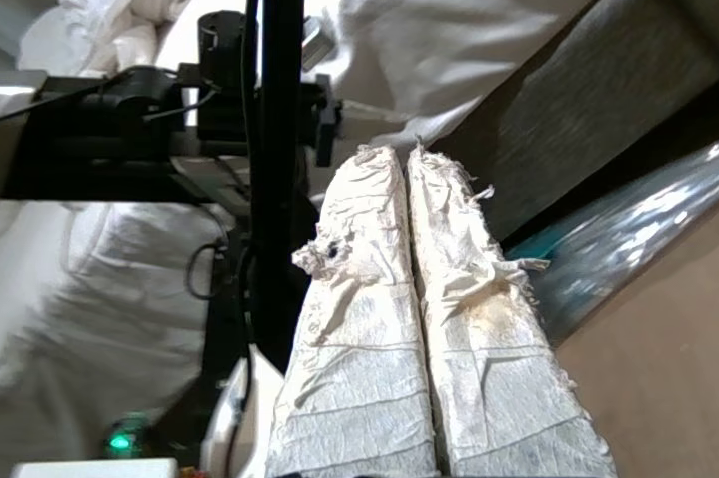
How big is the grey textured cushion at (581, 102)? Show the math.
Physical span ≈ 32.9 cm
Opposite edges: (484, 184), (684, 16)
Span in pixels = √((684 - 484)² + (184 - 16)²) = 261 px
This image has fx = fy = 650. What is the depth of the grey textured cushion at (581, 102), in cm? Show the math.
Depth = focal length × physical span / span in pixels = 650 × 32.9 / 261 = 81.9 cm
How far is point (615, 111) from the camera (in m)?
0.859
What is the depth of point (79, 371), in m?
1.203
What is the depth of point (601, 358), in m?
0.881
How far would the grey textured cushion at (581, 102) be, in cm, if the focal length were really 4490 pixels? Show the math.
Depth = focal length × physical span / span in pixels = 4490 × 32.9 / 261 = 566.0 cm
